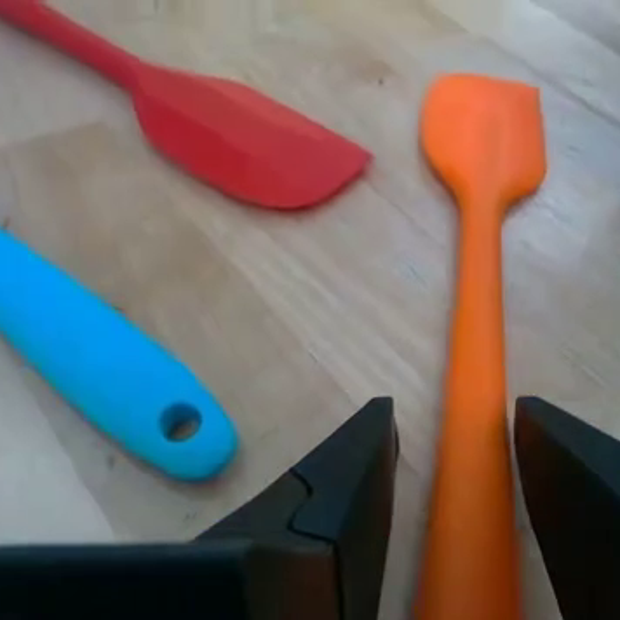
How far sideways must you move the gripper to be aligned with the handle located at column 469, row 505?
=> right 0.3 centimeters
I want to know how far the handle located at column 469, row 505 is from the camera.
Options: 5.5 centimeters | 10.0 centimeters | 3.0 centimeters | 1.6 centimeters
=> 10.0 centimeters
